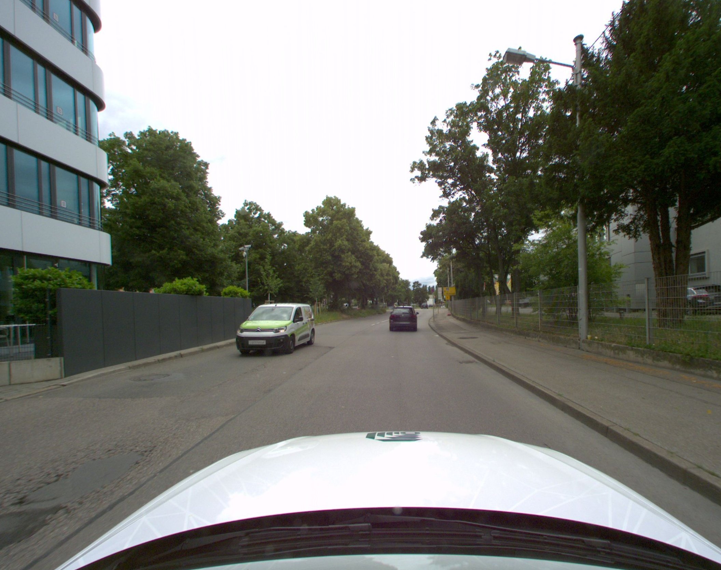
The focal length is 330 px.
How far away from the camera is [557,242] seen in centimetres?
1216

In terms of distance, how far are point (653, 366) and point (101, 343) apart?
12.4 meters

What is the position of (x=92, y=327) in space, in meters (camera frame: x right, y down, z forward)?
(-6.31, 1.02, 8.42)

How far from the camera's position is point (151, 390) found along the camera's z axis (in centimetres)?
672

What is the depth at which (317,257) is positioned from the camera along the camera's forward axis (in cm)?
4022

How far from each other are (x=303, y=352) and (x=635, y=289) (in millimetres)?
9569

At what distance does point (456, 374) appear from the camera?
712 centimetres

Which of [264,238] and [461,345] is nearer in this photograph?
[461,345]

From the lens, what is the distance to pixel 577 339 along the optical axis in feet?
28.2

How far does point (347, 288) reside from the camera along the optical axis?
1989 inches

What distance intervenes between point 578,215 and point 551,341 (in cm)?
399

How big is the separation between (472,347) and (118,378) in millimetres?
9599

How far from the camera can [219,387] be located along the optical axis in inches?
264

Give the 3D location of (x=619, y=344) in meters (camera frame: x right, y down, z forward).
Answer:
(5.88, 1.34, 6.95)

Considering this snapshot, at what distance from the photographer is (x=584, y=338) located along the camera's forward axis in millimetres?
8341

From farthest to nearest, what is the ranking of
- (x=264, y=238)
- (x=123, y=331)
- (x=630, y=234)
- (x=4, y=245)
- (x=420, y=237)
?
(x=264, y=238), (x=420, y=237), (x=4, y=245), (x=630, y=234), (x=123, y=331)

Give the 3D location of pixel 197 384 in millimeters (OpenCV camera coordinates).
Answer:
(-3307, 2037, 7044)

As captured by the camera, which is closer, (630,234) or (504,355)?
(504,355)

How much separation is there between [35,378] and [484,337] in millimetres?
13781

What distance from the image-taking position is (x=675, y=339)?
18.8 feet

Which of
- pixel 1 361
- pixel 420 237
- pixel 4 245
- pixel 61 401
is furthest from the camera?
pixel 420 237

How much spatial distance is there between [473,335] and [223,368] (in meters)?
10.7

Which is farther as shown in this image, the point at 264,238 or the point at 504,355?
the point at 264,238
